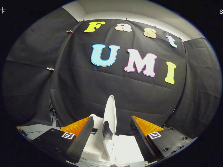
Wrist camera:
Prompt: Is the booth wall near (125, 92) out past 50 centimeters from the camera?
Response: yep

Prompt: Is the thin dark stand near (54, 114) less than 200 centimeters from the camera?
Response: yep

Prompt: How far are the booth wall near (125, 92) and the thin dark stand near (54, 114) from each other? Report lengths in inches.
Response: about 40.2 inches

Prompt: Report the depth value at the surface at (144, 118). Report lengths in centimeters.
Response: about 72.2 centimeters

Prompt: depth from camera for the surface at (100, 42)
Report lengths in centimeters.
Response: about 77.6 centimeters

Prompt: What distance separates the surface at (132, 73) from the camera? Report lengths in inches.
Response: about 29.2 inches

